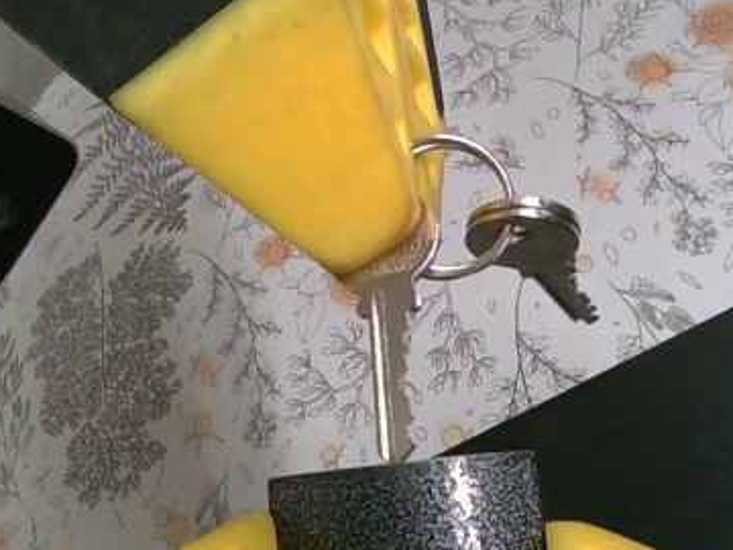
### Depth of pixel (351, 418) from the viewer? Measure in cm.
34.0 cm

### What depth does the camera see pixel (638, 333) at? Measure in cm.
30.4 cm

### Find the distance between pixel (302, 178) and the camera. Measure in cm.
10.4 cm

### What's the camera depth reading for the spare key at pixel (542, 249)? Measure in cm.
11.2 cm

